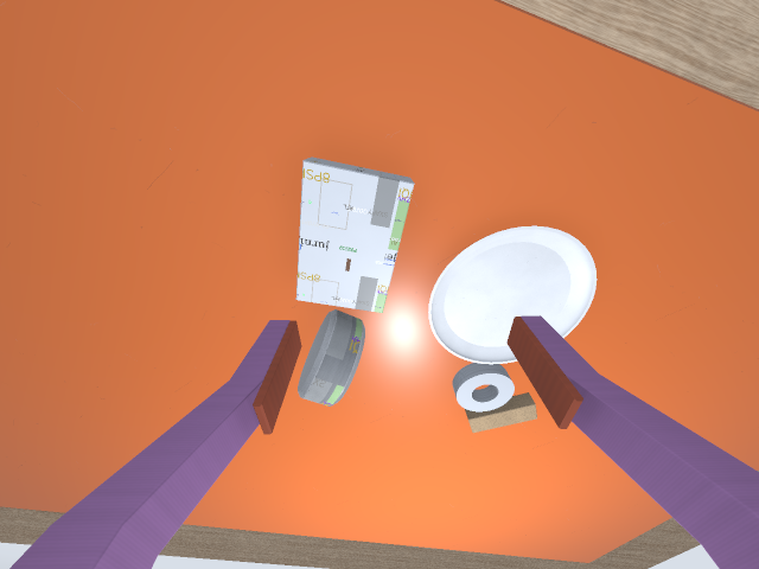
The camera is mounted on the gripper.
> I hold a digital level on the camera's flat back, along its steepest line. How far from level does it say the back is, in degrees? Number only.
30
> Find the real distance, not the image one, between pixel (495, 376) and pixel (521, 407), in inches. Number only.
2.9
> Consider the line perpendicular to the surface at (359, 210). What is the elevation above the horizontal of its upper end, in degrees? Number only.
90
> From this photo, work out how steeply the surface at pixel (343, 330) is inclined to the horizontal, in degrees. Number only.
78
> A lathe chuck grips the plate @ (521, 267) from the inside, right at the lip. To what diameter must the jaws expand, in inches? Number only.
6.2
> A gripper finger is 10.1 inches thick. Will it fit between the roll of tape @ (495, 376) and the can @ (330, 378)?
No.
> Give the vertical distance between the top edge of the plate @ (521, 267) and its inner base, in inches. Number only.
0.4
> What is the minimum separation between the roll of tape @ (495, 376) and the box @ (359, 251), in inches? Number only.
5.6
